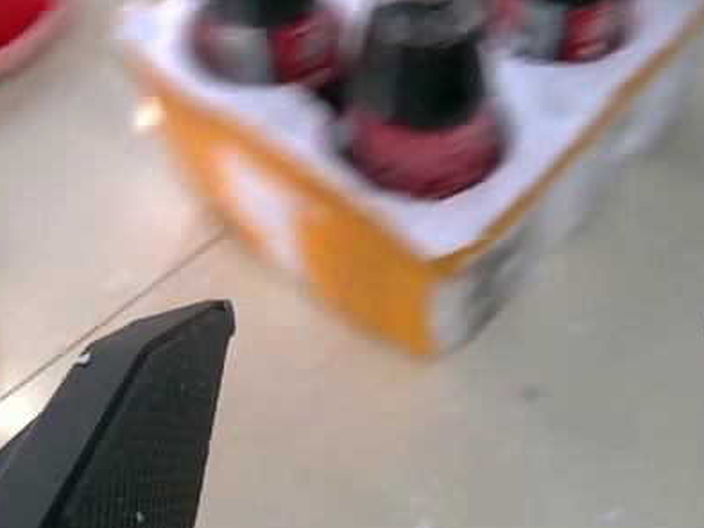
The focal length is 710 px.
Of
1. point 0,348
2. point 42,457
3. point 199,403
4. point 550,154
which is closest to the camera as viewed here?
point 42,457

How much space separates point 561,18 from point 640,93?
0.044 metres

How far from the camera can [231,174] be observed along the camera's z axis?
30.1 centimetres

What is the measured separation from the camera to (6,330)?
32.9 cm

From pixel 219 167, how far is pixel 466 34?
5.15 inches

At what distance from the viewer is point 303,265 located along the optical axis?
31.3 centimetres

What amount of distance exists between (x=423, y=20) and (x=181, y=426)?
165 mm

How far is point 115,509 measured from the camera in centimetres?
6.7

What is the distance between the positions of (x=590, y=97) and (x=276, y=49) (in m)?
0.117

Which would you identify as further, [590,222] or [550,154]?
[590,222]

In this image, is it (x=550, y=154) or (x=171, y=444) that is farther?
(x=550, y=154)

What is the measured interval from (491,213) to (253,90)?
0.343 ft

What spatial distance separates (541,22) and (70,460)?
0.253 m

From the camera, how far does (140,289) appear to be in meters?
0.337

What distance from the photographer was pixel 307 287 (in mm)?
328

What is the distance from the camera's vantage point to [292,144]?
250mm

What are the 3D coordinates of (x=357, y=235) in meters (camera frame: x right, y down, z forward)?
(0.002, -0.010, 0.252)

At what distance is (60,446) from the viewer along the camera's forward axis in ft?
0.214

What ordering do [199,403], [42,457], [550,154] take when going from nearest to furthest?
[42,457] < [199,403] < [550,154]

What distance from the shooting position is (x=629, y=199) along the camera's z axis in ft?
1.109

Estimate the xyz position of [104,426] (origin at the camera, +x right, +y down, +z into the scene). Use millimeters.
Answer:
(-23, 15, 67)

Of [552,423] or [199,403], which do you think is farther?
[552,423]

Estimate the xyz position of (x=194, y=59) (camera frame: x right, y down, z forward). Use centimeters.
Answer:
(-6.1, -8.0, 28.3)
